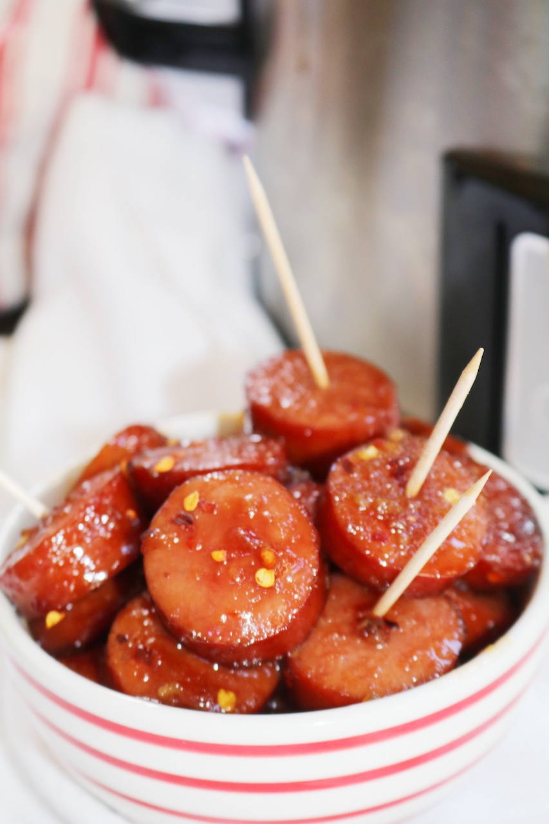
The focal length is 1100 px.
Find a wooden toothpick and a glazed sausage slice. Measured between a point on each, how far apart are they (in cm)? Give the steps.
Wooden toothpick: at (287, 277), depth: about 21.0 cm
Glazed sausage slice: at (235, 567), depth: about 17.7 cm
Gap across the image: about 5.1 cm
Depth gap = 21.0 - 17.7 = 3.3 cm
Distance = sqrt(gap across the image^2 + depth gap^2) = sqrt(5.1^2 + 3.3^2) = 6.1 cm
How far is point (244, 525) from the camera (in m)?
0.18
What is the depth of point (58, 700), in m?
0.17
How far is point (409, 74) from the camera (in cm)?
26.9
